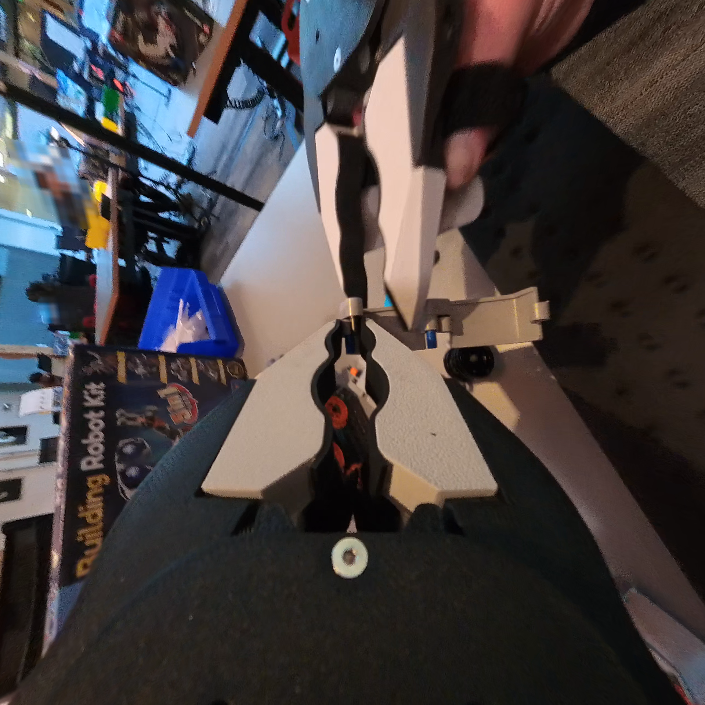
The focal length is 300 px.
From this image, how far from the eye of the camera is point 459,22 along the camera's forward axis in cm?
9.2

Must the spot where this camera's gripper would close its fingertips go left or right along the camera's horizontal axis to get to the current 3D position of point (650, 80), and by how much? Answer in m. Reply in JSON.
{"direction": "right", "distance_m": 0.762}

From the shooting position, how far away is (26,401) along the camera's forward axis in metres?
3.569

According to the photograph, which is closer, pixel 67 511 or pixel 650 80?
pixel 67 511

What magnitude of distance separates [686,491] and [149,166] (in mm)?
5160

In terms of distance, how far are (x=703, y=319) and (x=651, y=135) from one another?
0.998m

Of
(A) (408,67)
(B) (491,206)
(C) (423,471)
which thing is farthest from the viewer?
(B) (491,206)

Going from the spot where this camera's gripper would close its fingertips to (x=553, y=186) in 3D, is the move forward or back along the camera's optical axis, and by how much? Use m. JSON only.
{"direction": "forward", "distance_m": 0.043}

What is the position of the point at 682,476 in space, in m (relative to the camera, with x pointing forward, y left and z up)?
(0.147, -0.164, -0.062)

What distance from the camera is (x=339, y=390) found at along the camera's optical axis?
1.081 ft

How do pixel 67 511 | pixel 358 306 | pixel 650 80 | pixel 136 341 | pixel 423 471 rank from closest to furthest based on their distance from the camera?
pixel 423 471
pixel 358 306
pixel 67 511
pixel 650 80
pixel 136 341

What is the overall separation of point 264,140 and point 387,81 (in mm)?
2630

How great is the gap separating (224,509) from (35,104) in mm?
1519

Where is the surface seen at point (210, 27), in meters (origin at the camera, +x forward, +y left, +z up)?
(1.078, 0.517, 1.184)

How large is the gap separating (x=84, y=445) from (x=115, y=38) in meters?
1.722

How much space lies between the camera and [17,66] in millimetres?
4334

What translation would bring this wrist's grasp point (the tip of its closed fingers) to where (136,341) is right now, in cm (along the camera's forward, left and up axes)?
(273.1, 210.3, 9.4)

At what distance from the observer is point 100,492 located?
31.0 centimetres

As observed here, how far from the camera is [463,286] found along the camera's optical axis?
0.252 meters

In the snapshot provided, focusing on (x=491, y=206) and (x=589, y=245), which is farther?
(x=491, y=206)

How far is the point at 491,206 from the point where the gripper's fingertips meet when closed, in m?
0.158

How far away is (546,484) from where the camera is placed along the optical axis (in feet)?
0.211

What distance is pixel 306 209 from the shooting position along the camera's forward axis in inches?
16.69

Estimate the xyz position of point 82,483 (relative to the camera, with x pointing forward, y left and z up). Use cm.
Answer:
(30.5, 27.9, -13.5)

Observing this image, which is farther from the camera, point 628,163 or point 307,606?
point 628,163

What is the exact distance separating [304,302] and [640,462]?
0.361m

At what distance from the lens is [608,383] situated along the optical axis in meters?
0.169
